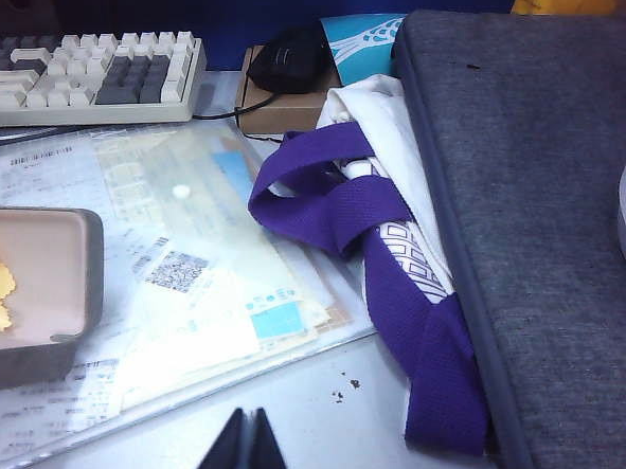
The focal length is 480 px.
Turned upside down by a half turn, would the image show the case near (22,289) in its left half?
No
In the camera image, with column numbers increasing rightward, does the purple strap near (414,321) have a smaller or larger column number than the gripper?
Larger
